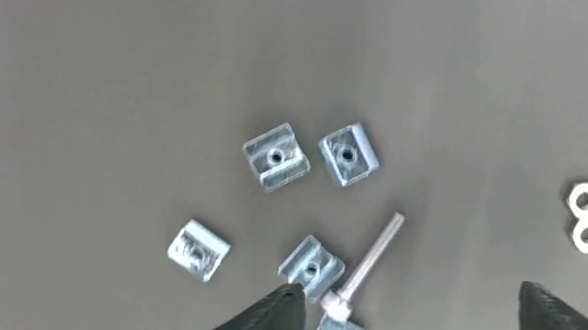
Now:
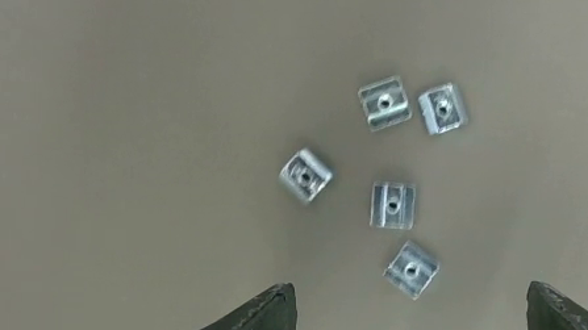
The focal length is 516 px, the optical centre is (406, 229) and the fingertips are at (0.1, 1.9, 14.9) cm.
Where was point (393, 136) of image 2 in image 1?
[295, 193]
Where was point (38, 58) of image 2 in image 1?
out of view
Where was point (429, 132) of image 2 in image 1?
[335, 184]
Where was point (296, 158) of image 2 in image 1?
[183, 234]
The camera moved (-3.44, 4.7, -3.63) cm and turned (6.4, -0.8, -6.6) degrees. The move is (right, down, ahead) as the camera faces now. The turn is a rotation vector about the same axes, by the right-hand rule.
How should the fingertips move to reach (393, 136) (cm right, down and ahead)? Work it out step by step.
In image 1: (295, 193)
Lens distortion: small
Corrected for the turn = (295, 193) rotated by (-6.4, 0.8, 6.6) degrees = (304, 239)
Shift in y = 239 - 136 = 103 px
Pixels from centre = 239 - 229 = 10 px
Depth = (focal length × move down - pixels from centre × move ahead) / shift = (516 × 4.7 - 10 × (-3.63)) / 103 = (2425.2 - (-36.3)) / 103 = 2461.5 / 103 = 23.9 cm
Right of the camera = (x - centre x) × depth / focal length = (393 - 406) × 23.9 / 516 = -0.6 cm
Down from the camera = (y - centre y) × depth / focal length = (136 - 229) × 23.9 / 516 = -4.3 cm
From the fingertips = (right, down, depth) - fingertips = (-0.6, -4.3, 23.9) - (0.1, 1.9, 14.9) = (-0.7, -6.2, 9.0) cm
Between the fingers? no
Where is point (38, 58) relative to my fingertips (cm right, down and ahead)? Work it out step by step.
In image 1: out of view, so can't triangulate
Depth ≈ 23.4 cm
Right of the camera ≈ -17.0 cm
Down from the camera ≈ -7.9 cm
From the fingertips = (right, down, depth) - fingertips = (-17.0, -7.9, 23.4) - (0.1, 1.9, 14.9) = (-17.1, -9.8, 8.5) cm
Between the fingers? no
